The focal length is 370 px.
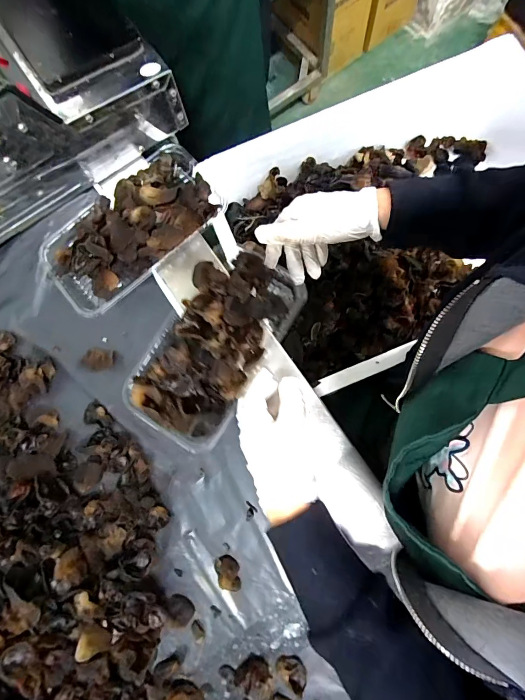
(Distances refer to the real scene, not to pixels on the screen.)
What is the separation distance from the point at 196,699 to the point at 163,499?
0.655 ft

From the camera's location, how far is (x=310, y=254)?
0.47m

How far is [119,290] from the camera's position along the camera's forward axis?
0.47 metres

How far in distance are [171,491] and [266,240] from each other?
314 mm

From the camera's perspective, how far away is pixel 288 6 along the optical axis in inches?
46.29

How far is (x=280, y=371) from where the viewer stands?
17.69 inches

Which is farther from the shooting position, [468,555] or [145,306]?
[145,306]

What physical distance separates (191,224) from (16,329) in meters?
0.27

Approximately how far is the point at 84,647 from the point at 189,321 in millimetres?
362

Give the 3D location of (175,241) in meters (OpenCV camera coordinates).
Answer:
(-0.111, -0.139, 0.467)

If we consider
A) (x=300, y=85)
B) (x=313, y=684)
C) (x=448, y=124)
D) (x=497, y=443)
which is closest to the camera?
(x=497, y=443)

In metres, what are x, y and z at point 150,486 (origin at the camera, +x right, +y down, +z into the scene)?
(-0.131, 0.159, 0.428)

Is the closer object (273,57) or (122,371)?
(122,371)

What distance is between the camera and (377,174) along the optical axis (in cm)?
62.7

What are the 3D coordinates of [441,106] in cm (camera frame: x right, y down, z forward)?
(31.2, -42.5, 63.7)

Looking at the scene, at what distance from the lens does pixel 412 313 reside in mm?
612

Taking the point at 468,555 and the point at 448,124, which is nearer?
the point at 468,555

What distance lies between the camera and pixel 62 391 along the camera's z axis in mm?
463

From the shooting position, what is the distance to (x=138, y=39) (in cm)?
43.7

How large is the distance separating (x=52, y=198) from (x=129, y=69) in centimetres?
18.6

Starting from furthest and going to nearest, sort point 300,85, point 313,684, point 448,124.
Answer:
1. point 300,85
2. point 448,124
3. point 313,684

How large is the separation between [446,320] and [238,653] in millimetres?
405

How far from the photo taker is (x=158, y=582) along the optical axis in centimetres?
41.1
